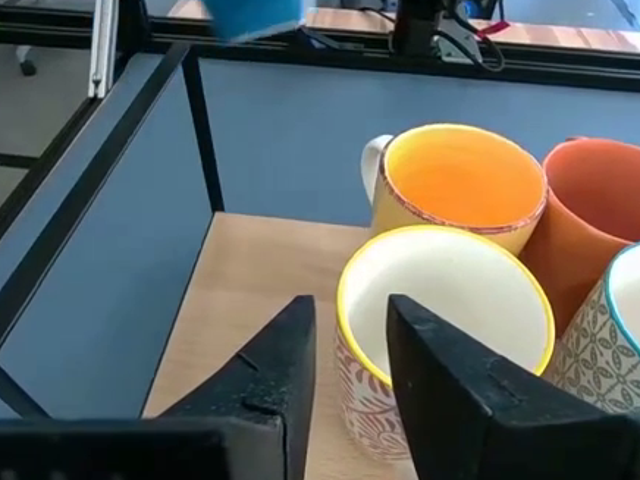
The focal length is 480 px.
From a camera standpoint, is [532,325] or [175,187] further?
[175,187]

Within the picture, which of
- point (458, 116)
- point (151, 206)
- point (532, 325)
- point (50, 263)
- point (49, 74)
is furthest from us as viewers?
point (49, 74)

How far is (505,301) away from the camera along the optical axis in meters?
0.20

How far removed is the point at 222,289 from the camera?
1.041 ft

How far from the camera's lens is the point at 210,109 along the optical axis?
0.52 metres

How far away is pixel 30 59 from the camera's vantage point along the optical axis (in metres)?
2.00

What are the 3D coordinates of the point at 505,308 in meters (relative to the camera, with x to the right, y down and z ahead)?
(0.075, 0.028, 0.194)

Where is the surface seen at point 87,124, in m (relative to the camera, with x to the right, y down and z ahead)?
(-0.242, -0.121, 0.493)

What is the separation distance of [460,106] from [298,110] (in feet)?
0.60

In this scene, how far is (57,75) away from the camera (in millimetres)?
1946

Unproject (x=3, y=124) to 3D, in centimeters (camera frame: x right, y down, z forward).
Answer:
(-114.7, -42.0, 170.7)

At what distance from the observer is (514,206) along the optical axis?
0.25 meters

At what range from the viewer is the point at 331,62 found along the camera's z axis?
58.5 cm

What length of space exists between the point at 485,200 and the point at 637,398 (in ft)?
0.41

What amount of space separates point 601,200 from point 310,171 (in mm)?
248

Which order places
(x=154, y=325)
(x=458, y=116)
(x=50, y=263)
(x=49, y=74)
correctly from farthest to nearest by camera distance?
1. (x=49, y=74)
2. (x=458, y=116)
3. (x=154, y=325)
4. (x=50, y=263)

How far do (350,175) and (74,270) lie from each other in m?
0.25

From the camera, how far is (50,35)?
58.7 cm

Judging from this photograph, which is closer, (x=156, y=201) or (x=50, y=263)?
(x=50, y=263)

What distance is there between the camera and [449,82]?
22.53 inches

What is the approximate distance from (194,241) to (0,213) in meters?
0.17
